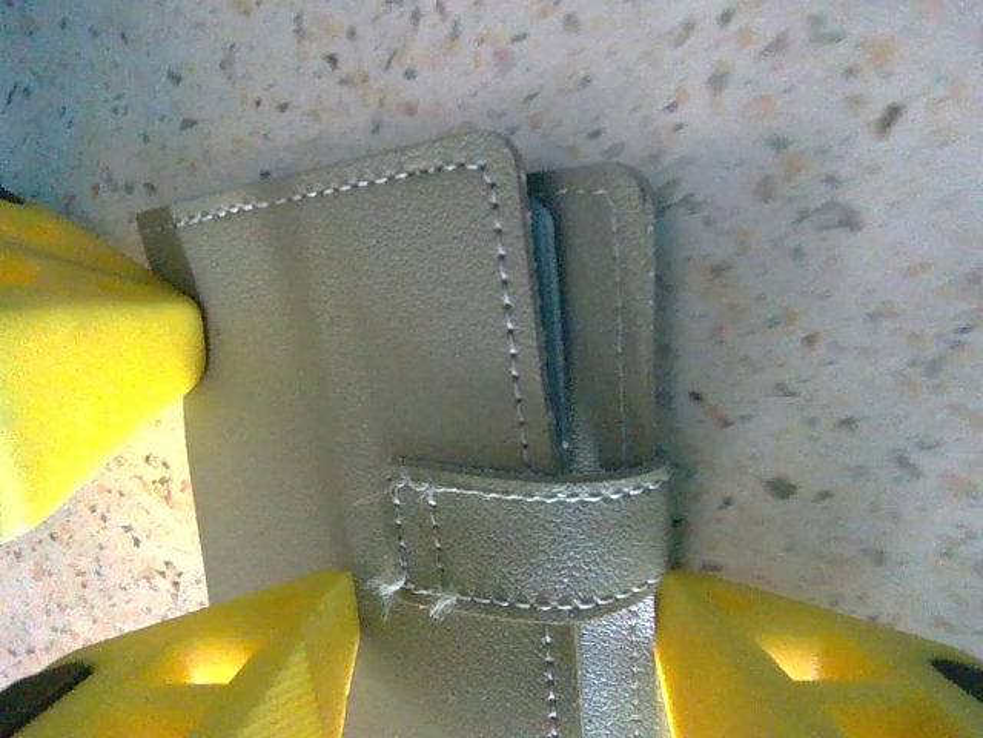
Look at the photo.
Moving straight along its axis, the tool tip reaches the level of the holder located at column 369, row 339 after 1 cm.
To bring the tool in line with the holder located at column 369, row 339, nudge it left.
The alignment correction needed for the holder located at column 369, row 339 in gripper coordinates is 2 cm left and 4 cm up.
